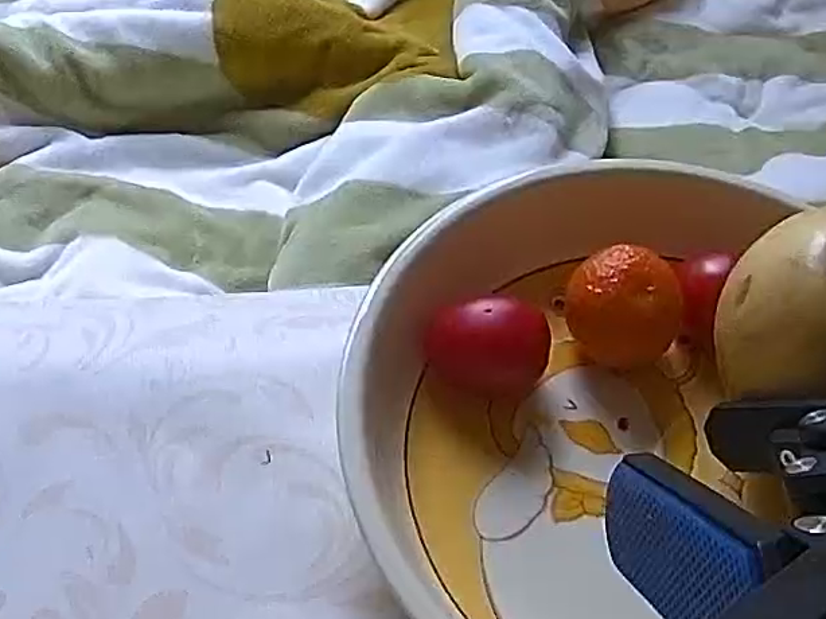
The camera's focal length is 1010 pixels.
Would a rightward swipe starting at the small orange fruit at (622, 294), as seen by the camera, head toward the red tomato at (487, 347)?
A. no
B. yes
A
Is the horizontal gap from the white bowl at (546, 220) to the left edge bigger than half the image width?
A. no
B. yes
B
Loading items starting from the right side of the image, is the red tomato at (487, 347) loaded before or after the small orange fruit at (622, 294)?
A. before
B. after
B
